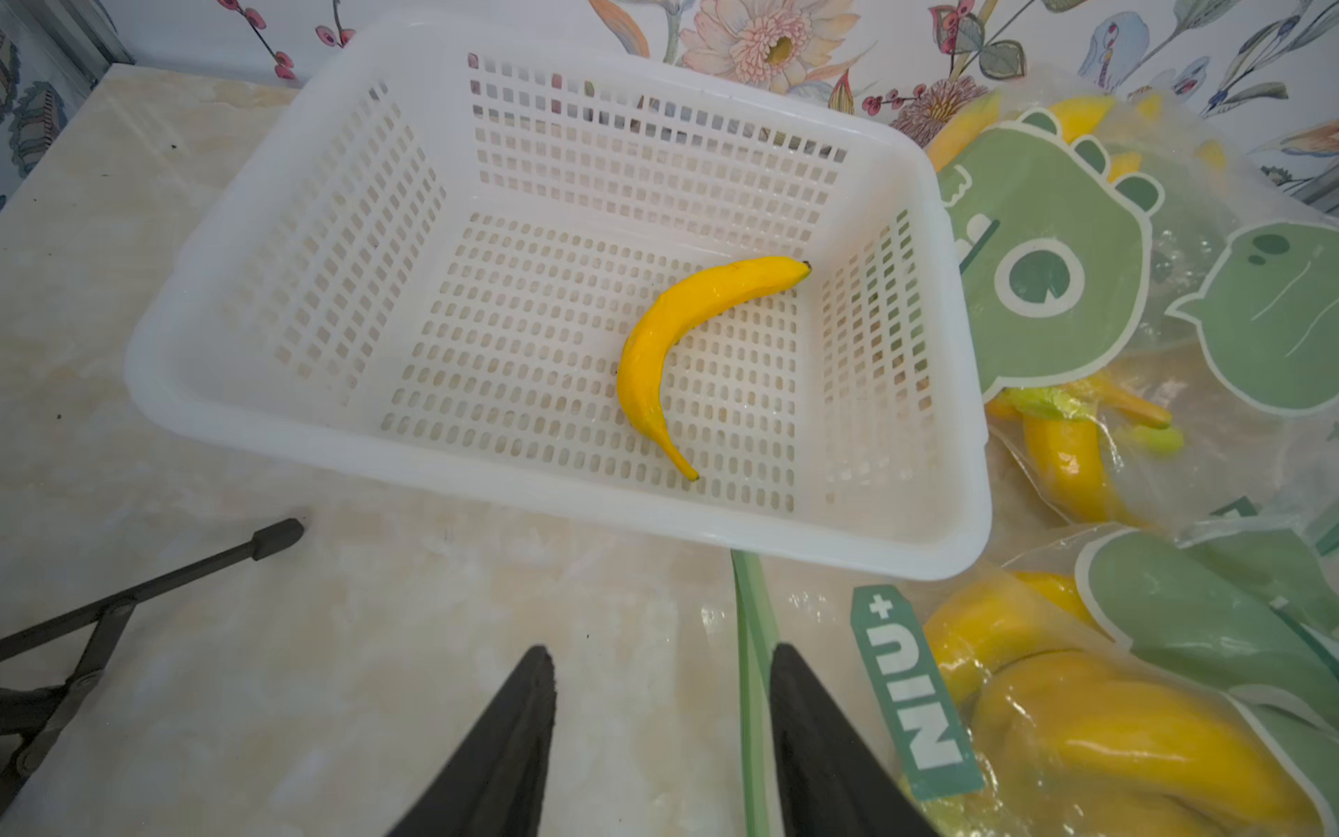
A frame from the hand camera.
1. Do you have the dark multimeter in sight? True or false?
False.
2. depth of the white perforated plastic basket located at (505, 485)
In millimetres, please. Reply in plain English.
The distance from the camera to the white perforated plastic basket located at (505, 485) is 176 millimetres.
